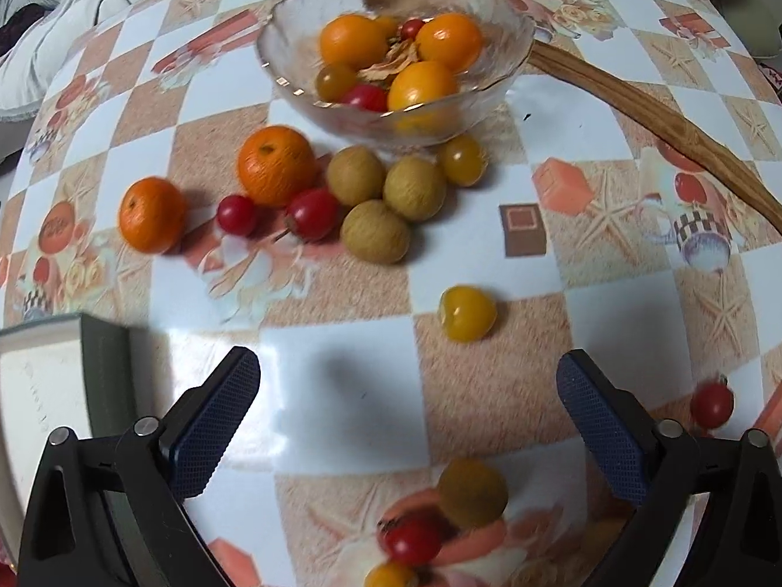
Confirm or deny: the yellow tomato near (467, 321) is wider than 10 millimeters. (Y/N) Y
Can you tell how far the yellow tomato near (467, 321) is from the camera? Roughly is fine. Close to 126 millimeters.
